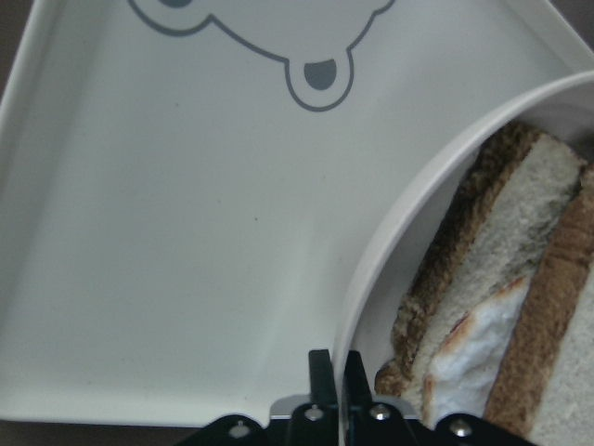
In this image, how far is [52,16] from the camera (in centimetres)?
14.0

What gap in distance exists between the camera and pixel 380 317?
0.555 ft

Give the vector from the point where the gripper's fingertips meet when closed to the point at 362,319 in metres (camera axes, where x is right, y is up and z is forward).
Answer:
(0.012, 0.021, 0.006)

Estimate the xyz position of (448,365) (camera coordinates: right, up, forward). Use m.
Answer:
(0.057, -0.054, 0.164)

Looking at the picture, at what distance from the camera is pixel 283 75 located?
0.186 m

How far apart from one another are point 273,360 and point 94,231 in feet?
0.365

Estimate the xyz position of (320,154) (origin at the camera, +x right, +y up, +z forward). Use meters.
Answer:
(0.010, 0.033, 0.205)

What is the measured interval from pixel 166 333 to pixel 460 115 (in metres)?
0.192

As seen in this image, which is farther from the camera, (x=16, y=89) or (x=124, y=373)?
(x=124, y=373)

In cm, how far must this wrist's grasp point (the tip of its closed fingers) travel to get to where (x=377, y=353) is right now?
2.4

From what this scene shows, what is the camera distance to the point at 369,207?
22.9 cm

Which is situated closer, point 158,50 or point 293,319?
point 158,50

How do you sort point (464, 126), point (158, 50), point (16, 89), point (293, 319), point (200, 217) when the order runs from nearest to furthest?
point (16, 89) < point (158, 50) < point (200, 217) < point (293, 319) < point (464, 126)

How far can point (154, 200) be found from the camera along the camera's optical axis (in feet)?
0.570

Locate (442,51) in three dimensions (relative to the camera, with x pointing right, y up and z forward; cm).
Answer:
(7.4, 9.0, 22.3)

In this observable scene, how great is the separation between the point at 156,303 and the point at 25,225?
2.32 inches

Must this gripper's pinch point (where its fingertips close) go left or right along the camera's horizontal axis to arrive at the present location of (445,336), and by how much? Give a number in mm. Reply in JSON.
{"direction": "right", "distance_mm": 43}

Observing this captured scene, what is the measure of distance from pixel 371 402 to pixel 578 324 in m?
0.084

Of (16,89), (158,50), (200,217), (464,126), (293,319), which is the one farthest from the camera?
(464,126)

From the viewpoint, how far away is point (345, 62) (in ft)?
0.651

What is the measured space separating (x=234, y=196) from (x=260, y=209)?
1.4 centimetres

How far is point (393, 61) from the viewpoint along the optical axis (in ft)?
0.691

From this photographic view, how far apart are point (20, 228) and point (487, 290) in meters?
0.171

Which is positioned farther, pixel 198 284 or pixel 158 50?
pixel 198 284

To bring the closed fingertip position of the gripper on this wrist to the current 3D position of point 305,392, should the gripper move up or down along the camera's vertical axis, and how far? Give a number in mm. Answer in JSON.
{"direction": "down", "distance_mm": 37}

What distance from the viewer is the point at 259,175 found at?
19.3 cm

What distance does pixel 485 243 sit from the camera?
0.153 meters
